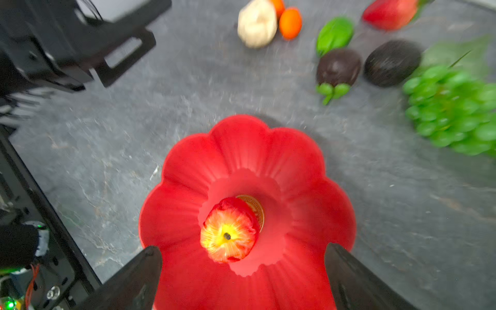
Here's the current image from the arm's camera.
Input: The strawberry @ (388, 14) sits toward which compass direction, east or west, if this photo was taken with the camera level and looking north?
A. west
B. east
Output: B
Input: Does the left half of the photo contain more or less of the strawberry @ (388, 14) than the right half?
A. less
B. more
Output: A
